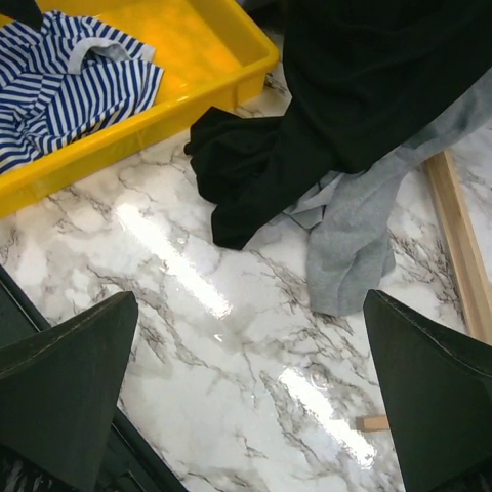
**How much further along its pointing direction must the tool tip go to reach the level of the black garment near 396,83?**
262 millimetres from the fingertips.

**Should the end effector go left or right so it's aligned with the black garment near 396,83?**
Looks like right.

